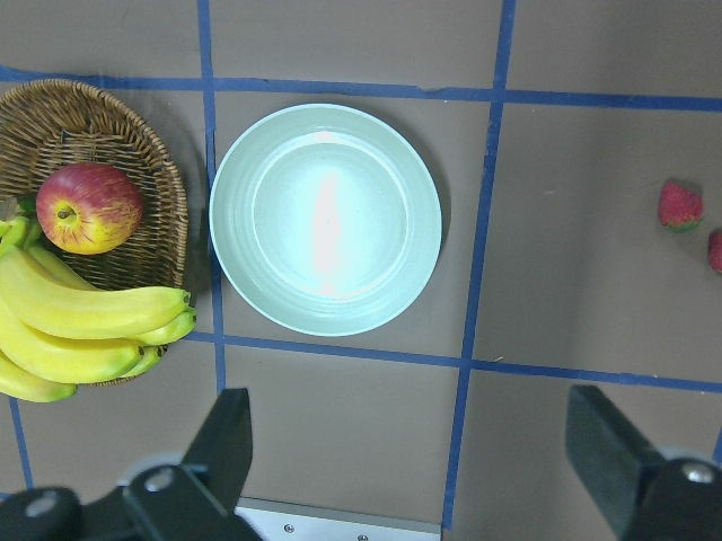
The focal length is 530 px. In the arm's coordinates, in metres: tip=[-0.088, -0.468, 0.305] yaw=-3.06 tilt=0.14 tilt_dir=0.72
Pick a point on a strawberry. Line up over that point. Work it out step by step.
Strawberry: pixel (680, 207)
Going straight down, the gripper lands at: (431, 216)
Gap right in the picture ≈ 0.188 m
Gap up in the picture ≈ 0.008 m
Picture right, in the arm's axes = (cos(yaw), sin(yaw)) = (cos(-3.06), sin(-3.06)) = (-0.997, -0.082)
Picture up, in the arm's axes = (-sin(yaw), cos(yaw)) = (0.082, -0.997)
Move = gap right × picture right + gap up × picture up = 0.188 × (-0.997, -0.082) + 0.008 × (0.082, -0.997) = (-0.187, -0.023) m
Goal = tip + move = (-0.088, -0.468) + (-0.187, -0.023) = (-0.275, -0.491) m
Distance to move = √((-0.187)² + (-0.023)²) = 0.188 m
Lined up before the move (within 0.02 m)? 0.188 ≥ 0.02, so no
